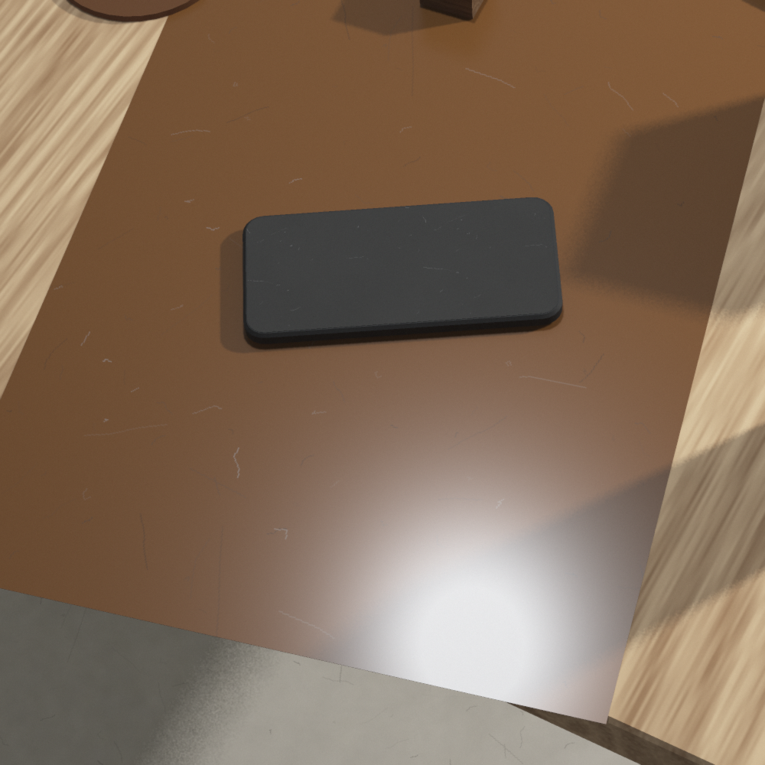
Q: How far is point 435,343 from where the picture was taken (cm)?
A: 112.8 centimeters.
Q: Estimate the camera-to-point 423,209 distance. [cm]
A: 116.2 centimeters.
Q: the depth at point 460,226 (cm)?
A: 115.5 centimeters.
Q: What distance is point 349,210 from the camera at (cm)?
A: 116.5 centimeters.
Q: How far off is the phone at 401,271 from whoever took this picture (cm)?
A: 114.3 centimeters.
